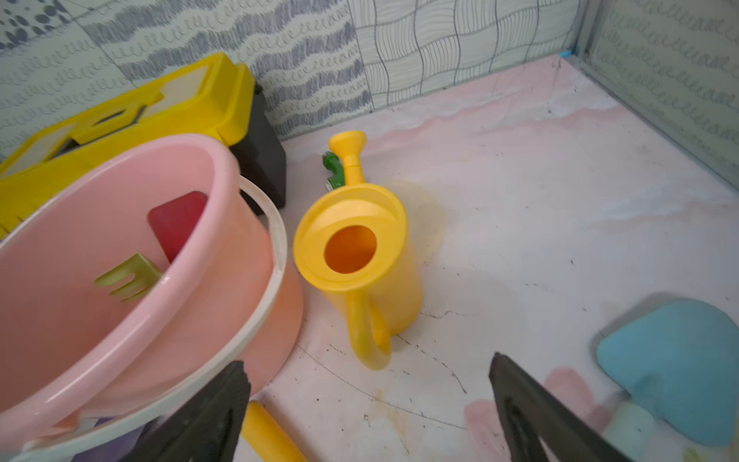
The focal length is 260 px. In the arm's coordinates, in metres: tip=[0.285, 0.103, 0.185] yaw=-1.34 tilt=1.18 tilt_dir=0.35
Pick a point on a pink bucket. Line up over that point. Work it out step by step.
Pink bucket: pixel (96, 353)
Where the gripper would land: (421, 423)
Error right in the picture ≈ -0.124 m
Error up in the picture ≈ 0.010 m
Picture right, in the arm's axes = (cos(yaw), sin(yaw)) = (cos(-1.34), sin(-1.34)) = (0.229, -0.973)
Picture up, in the arm's axes = (-sin(yaw), cos(yaw)) = (0.973, 0.229)
Move = error right × picture right + error up × picture up = -0.124 × (0.229, -0.973) + 0.010 × (0.973, 0.229) = (-0.019, 0.123) m
Target = tip + move = (0.285, 0.103) + (-0.019, 0.123) = (0.266, 0.226) m
Distance to move = √((-0.019)² + 0.123²) = 0.124 m
Lined up already (within 0.02 m)? 0.124 ≥ 0.02, so no
